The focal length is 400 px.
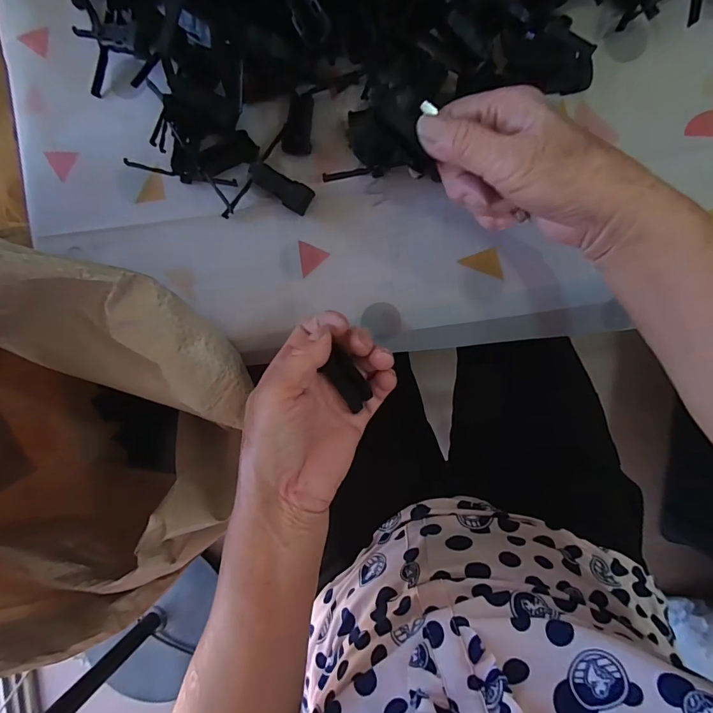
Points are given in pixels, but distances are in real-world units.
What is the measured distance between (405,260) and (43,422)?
1.883 feet

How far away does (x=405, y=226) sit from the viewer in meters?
0.31

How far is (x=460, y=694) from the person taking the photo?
0.777 ft

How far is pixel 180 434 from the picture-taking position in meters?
0.41

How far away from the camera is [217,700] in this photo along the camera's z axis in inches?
9.41

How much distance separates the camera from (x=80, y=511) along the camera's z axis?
585mm

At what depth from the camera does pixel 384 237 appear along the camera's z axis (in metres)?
0.31

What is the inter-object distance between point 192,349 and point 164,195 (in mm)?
137

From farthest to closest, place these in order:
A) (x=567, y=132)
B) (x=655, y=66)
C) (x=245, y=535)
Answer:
1. (x=655, y=66)
2. (x=245, y=535)
3. (x=567, y=132)

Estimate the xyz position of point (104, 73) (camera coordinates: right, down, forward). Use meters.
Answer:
(-0.201, -0.225, 0.319)

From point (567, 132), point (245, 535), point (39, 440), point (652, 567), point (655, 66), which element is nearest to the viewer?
point (567, 132)

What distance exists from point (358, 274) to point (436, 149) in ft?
0.36

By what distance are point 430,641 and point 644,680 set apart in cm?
11.6

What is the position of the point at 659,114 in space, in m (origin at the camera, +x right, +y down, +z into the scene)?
(0.227, -0.182, 0.301)

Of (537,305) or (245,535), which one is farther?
(537,305)

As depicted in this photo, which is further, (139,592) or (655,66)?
(139,592)

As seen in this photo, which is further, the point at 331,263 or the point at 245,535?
the point at 331,263

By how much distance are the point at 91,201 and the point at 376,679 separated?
40.9 centimetres

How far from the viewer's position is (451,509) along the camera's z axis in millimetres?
383

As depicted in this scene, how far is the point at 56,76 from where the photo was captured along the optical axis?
32.1 centimetres

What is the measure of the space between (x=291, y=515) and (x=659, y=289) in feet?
0.80

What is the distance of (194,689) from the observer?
24.6cm

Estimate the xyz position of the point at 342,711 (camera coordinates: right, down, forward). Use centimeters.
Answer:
(-0.9, 22.7, 25.6)
